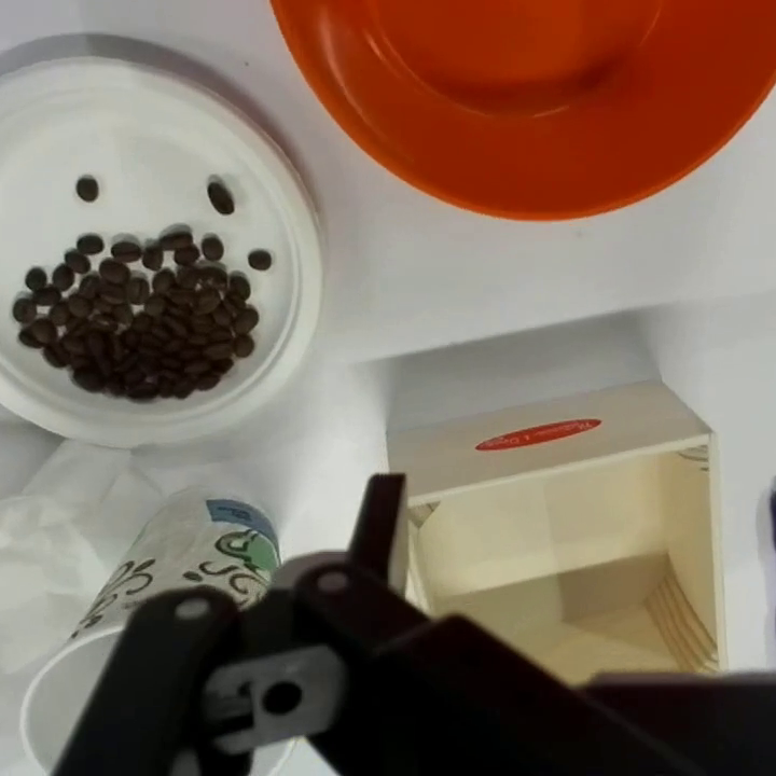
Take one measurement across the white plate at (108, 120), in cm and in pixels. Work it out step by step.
True span ≈ 14.8 cm
Edges: (94, 442), (138, 66)
Span in pixels = √((138 − 94)² + (442 − 66)²) = 379 px
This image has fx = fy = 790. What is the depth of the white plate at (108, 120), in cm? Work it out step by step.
Distance = focal length × true span ÷ span in pixels = 790 × 14.8 ÷ 379 = 30.8 cm
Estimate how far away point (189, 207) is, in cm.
30.1
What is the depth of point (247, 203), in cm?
30.3
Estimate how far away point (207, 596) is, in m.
0.110
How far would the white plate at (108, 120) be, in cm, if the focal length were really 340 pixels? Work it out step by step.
Distance = focal length × true span ÷ span in pixels = 340 × 14.8 ÷ 379 = 13.3 cm
